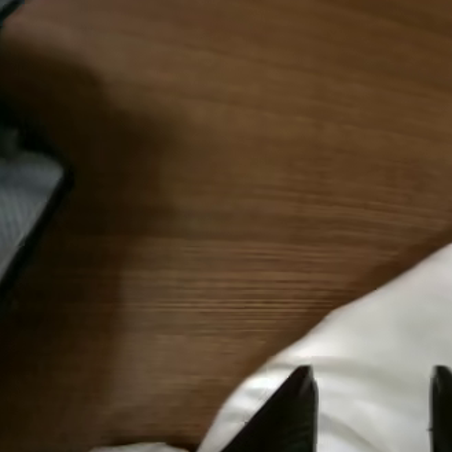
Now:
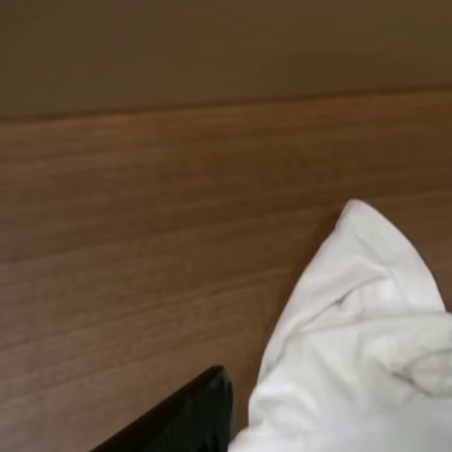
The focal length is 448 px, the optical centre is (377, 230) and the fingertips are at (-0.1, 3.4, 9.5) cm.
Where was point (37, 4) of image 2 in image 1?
out of view
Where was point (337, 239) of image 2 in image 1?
out of view
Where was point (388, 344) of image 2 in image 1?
out of view
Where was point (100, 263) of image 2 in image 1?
[381, 34]
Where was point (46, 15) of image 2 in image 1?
out of view
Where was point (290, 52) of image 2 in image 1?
out of view
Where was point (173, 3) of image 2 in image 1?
out of view
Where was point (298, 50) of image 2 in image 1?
out of view
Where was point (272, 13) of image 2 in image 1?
out of view
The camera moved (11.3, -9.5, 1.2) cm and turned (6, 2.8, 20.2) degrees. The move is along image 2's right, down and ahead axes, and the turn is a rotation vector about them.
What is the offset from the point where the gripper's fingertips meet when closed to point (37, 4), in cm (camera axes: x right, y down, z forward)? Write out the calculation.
Match in image 1: out of view, so can't triangulate
Depth: about 22.1 cm
Right of the camera: about -17.0 cm
Down from the camera: about -11.3 cm
From the fingertips = (right, down, depth) - fingertips = (-17.0, -11.3, 22.1) - (-0.1, 3.4, 9.5) = (-16.9, -14.7, 12.6) cm
Between the fingers? no
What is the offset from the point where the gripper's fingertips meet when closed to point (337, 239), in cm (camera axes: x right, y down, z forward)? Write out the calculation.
Match in image 1: out of view, so can't triangulate
Depth: about 28.9 cm
Right of the camera = (x - centre x) * depth / focal length = (337 - 377) * 28.9 / 448 = -2.6 cm
Down from the camera = (y - centre y) * depth / focal length = (239 - 230) * 28.9 / 448 = 0.6 cm
From the fingertips = (right, down, depth) - fingertips = (-2.6, 0.6, 28.9) - (-0.1, 3.4, 9.5) = (-2.5, -2.8, 19.4) cm
Between the fingers? no
